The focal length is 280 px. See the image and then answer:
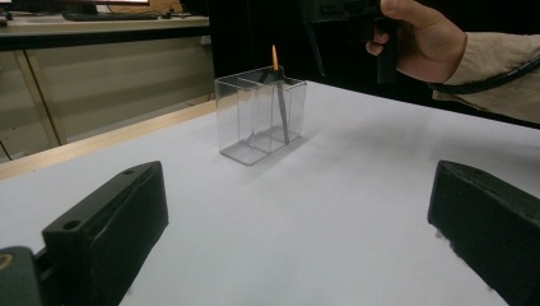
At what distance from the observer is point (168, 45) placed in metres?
1.67

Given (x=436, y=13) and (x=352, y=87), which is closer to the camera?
(x=436, y=13)

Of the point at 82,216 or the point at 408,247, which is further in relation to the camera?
the point at 408,247

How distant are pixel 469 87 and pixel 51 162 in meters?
0.56

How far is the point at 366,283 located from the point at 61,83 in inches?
60.39

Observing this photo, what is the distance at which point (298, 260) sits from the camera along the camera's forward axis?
228 millimetres

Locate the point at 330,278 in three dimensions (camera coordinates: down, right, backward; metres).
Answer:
(0.097, 0.047, -0.213)

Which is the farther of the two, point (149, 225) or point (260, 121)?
point (260, 121)

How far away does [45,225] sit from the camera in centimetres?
25.1

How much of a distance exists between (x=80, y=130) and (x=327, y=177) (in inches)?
58.44

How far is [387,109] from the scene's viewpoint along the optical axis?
22.07 inches

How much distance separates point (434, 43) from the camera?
324 millimetres

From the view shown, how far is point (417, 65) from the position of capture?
0.35 metres

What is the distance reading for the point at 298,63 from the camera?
136.1 centimetres

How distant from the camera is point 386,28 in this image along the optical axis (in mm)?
332

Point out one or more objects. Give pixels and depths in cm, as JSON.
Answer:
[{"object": "box", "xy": [255, 120], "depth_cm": 33.0}, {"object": "pen", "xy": [282, 109], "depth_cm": 36.7}]

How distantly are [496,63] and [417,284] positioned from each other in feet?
0.91

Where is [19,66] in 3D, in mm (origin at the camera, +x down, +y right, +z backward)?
(-347, -1008, -1105)
